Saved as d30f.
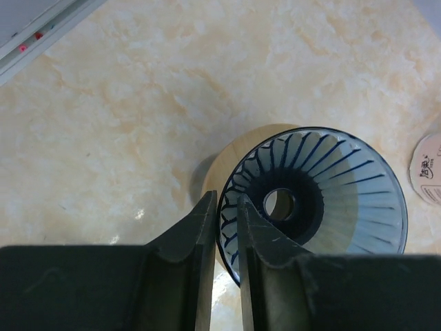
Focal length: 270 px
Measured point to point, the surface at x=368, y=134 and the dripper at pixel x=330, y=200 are 0.249 metres apart.
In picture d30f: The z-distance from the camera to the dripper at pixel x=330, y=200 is 0.182 metres.
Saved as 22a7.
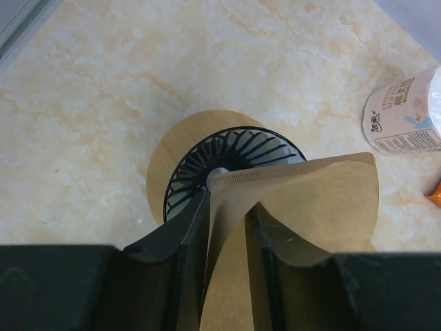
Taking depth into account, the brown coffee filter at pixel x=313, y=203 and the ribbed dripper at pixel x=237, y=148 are 0.061 metres apart.
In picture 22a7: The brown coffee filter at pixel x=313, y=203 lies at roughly 0.147 metres from the camera.
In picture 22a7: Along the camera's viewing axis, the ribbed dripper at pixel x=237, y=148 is 0.179 metres out.
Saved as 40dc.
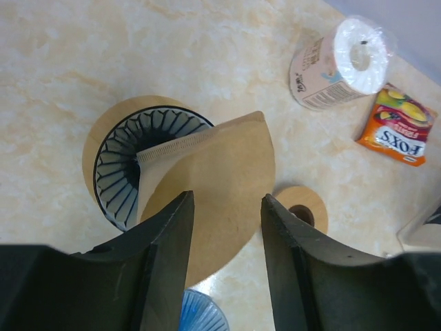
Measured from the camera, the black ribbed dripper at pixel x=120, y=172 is 0.200 metres away.
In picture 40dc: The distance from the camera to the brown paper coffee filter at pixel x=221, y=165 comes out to 0.168 metres.
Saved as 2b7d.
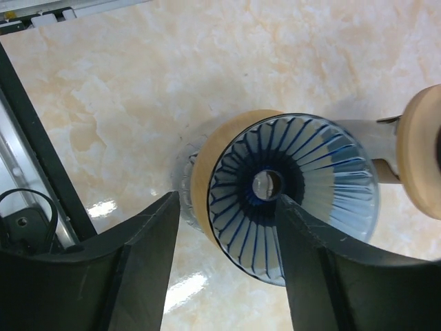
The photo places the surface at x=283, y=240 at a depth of 0.126 metres.
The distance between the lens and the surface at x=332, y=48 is 0.362 metres.
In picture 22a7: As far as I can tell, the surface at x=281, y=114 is 0.389 metres from the camera.
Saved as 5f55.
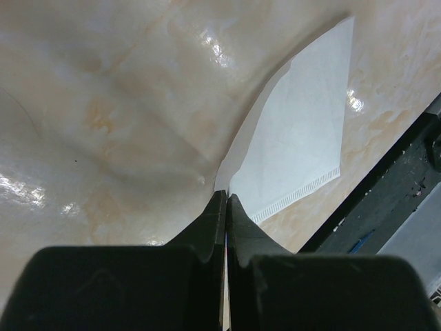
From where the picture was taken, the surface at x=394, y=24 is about 0.179 metres away.
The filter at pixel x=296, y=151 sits 0.184 metres from the camera.
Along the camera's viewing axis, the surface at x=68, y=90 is 0.104 metres out.
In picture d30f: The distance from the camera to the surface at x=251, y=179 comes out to 0.169 metres.
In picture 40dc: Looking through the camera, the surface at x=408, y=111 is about 0.500 metres away.
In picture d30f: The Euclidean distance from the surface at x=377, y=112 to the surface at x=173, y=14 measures 0.307 metres.
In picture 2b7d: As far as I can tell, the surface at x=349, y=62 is 0.371 metres from the camera.
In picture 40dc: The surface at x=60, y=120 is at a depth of 0.337 metres.
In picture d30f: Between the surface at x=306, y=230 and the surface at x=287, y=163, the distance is 0.052 metres.
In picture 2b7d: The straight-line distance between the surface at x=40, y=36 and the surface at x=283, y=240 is 0.282 metres.
